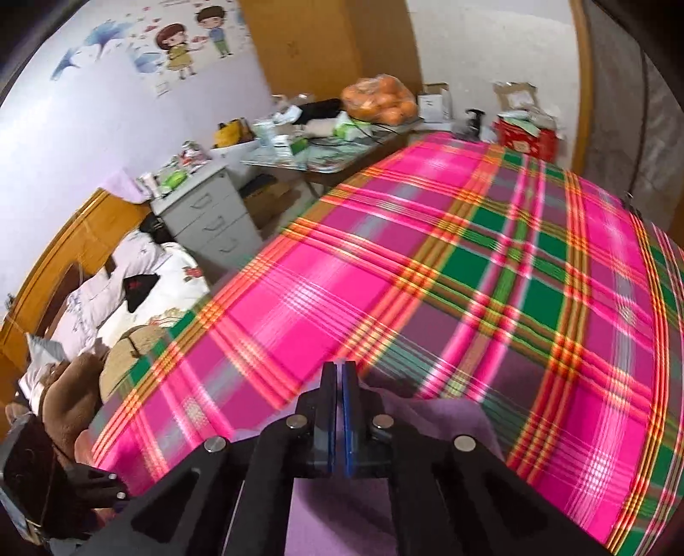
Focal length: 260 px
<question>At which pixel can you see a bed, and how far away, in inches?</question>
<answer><184, 291>, 31 in</answer>
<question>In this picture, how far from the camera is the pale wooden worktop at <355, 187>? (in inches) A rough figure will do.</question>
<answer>I'd need a view that shows the pale wooden worktop, and this one doesn't.</answer>
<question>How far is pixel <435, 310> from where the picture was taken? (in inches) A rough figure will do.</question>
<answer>7 in</answer>
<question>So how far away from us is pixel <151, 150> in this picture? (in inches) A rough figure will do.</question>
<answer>40 in</answer>
